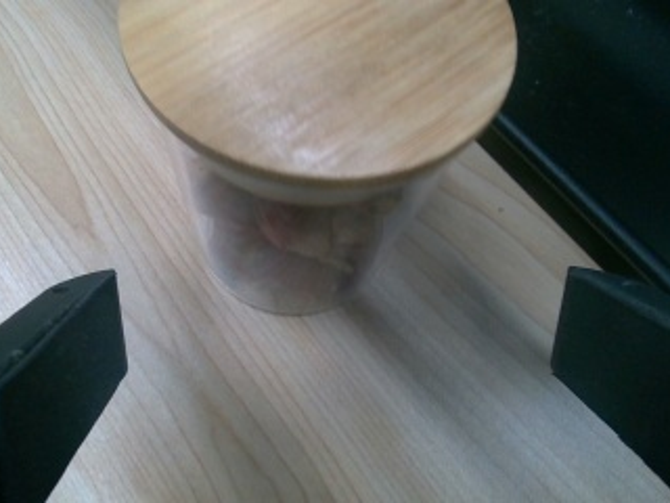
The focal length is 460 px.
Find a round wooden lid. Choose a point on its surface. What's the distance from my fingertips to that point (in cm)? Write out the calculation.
Where the fingertips would meet: pixel (330, 286), depth ≈ 11.2 cm
Round wooden lid: pixel (323, 91), depth ≈ 6.9 cm
Ahead = object depth - fingertip depth = 6.9 - 11.2 = -4.3 cm
Right of the fingertips ≈ -0.4 cm
Down from the fingertips ≈ -3.3 cm
Total distance = √(ahead² + right² + down²) = √((-4.3)² + (-0.4)² + (-3.3)²) = 5.4 cm
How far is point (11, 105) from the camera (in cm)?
16.4
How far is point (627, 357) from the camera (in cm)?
7.3
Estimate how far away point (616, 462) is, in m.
0.134
